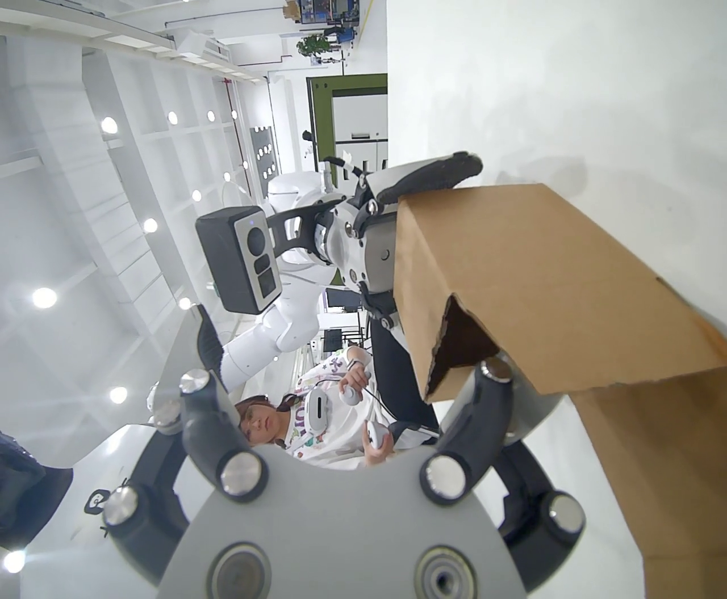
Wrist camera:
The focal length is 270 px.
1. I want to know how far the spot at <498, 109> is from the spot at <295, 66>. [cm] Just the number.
761
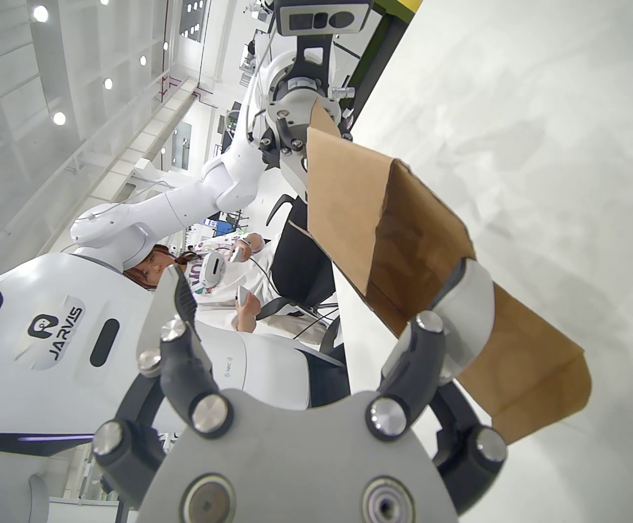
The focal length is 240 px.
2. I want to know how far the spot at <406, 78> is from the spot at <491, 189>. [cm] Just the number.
31
